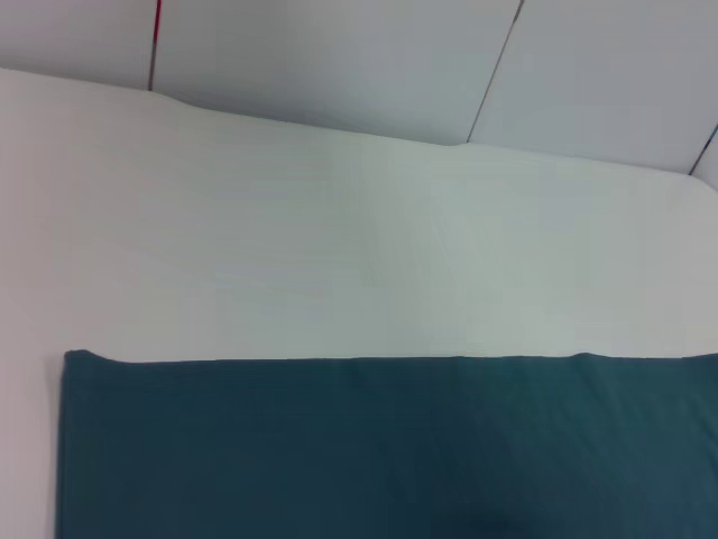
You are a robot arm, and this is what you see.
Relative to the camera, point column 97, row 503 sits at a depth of 0.34 metres.
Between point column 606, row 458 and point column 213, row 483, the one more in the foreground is point column 213, row 483.
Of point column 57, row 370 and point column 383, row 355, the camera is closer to point column 57, row 370.
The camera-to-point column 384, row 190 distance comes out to 0.71 metres.
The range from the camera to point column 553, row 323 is 0.59 metres.
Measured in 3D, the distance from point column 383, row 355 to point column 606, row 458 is 0.16 metres.
